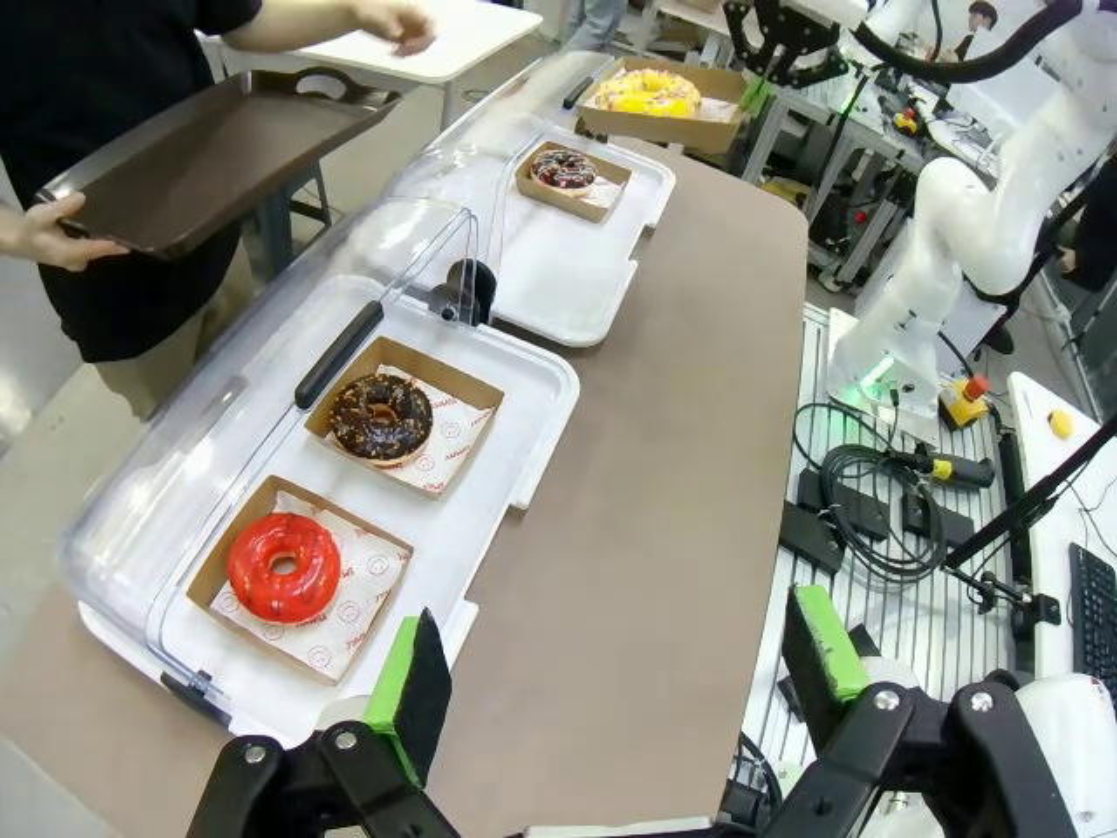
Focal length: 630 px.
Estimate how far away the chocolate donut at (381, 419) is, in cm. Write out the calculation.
Actual size ≈ 9.1 cm
Edge pixels: (338, 396), (426, 440)
Size in pixels = √((426 − 338)² + (440 − 396)²) = 98 px
Depth = focal length × actual size ÷ size in pixels = 630 × 9.1 ÷ 98 = 58.5 cm
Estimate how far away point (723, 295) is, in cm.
81.6
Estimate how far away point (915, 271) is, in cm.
82.8
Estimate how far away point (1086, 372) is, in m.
2.482
